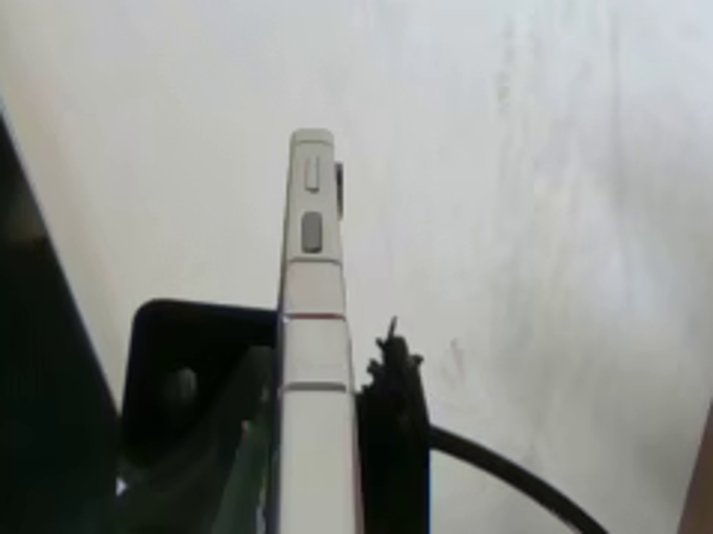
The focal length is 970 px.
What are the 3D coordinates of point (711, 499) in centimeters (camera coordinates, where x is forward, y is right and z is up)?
(67.7, 24.6, -16.2)

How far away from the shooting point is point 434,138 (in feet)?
1.581

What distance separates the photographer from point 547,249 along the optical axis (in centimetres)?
54.1

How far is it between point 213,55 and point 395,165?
10.9 centimetres

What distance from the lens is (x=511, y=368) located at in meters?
0.604

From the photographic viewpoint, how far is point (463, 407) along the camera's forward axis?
624mm

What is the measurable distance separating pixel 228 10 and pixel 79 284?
0.184 metres

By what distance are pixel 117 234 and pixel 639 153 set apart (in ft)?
0.899

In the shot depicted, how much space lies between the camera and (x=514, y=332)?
58.3cm

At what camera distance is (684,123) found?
1.626 feet

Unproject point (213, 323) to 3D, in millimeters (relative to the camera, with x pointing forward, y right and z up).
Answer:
(232, -35, -14)

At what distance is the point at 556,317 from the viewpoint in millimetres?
579

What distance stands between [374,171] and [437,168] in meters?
0.032

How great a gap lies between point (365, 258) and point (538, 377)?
157 mm

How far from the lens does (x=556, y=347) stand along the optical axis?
1.956ft

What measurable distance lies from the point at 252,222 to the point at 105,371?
0.145 m

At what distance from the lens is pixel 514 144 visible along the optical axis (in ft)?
1.610

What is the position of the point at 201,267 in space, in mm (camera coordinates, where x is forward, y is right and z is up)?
(522, -84, 0)
